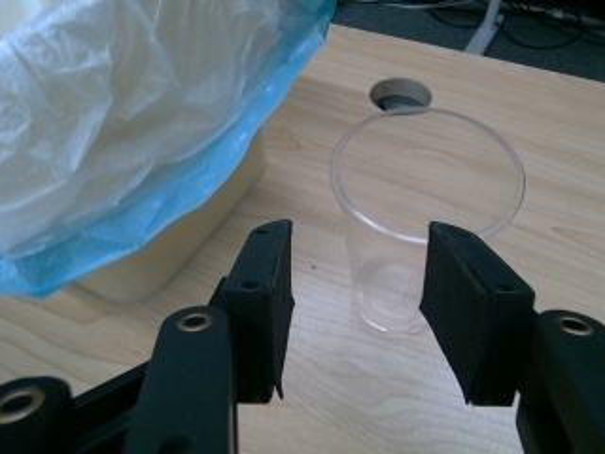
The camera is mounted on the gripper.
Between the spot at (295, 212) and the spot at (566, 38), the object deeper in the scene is the spot at (566, 38).
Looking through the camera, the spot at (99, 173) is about fifteen centimetres away.
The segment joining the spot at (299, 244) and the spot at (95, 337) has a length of twelve centimetres.
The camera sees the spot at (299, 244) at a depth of twenty-four centimetres.
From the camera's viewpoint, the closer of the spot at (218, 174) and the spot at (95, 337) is the spot at (218, 174).
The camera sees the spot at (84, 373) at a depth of twenty-one centimetres.
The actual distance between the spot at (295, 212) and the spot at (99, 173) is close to thirteen centimetres.
